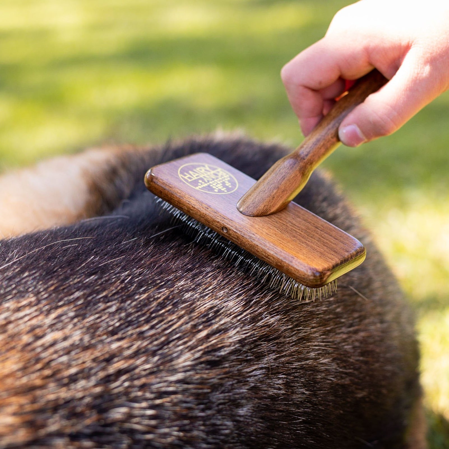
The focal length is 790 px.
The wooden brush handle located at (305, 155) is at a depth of 408 millimeters.
